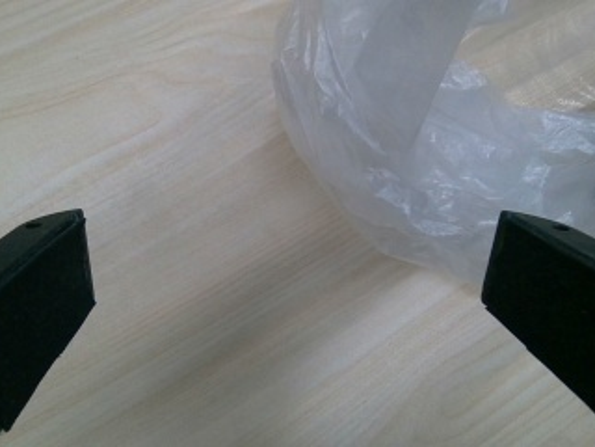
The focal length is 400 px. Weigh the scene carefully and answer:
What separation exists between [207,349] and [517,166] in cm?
14.9

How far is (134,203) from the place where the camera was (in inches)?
6.09

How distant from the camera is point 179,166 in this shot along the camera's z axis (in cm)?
16.2

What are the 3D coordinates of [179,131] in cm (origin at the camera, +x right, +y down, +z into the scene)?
(-5.0, -3.9, 16.5)

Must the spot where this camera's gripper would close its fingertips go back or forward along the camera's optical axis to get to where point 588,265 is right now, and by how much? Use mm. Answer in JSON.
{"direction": "back", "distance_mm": 39}

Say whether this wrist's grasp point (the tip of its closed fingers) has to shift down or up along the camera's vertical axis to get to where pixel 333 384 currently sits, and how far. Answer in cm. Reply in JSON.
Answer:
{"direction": "down", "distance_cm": 5.4}

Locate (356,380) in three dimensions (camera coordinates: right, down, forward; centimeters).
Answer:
(2.2, 6.0, 15.6)

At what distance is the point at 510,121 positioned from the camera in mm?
187

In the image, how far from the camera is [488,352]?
0.553 ft

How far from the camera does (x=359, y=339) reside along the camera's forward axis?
16.0cm

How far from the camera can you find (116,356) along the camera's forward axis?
0.14m

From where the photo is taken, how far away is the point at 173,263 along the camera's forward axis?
0.500ft

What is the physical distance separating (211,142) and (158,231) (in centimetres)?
4.3

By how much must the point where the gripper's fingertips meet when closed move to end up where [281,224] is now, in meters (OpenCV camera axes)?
(-0.006, -0.006, 0.051)

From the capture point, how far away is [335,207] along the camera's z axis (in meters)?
0.17

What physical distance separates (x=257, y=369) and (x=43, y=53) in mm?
159

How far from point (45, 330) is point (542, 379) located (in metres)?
0.18

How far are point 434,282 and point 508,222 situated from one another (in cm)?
8.7

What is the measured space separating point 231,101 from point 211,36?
34 millimetres

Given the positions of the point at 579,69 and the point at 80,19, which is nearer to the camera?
the point at 80,19

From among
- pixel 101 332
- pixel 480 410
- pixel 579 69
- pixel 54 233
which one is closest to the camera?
pixel 54 233

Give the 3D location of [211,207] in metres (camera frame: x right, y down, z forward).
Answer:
(-0.035, -0.006, 0.160)

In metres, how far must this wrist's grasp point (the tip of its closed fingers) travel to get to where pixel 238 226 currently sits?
0.05

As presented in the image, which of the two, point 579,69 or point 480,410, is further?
point 579,69

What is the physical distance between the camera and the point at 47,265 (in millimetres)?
70

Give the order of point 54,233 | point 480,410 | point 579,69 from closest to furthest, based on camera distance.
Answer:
point 54,233 < point 480,410 < point 579,69

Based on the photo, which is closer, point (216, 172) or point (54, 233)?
point (54, 233)
